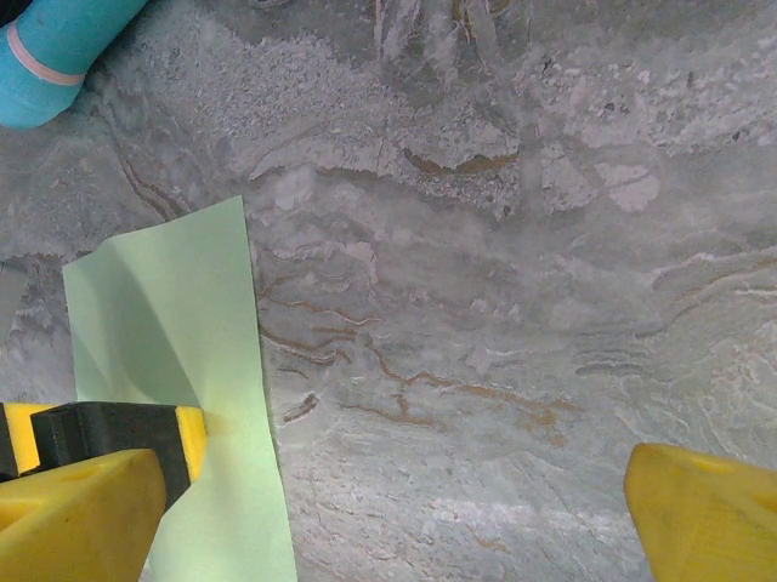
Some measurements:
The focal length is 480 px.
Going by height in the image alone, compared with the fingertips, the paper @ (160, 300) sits higher.
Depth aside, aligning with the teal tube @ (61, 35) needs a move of 0.17 m left and 0.09 m up.
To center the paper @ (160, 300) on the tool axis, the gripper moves 0.12 m left and 0.04 m down.
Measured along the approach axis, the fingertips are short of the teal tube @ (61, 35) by 0.20 m.
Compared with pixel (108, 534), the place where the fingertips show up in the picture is higher.
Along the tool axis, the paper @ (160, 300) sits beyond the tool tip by 0.16 m.
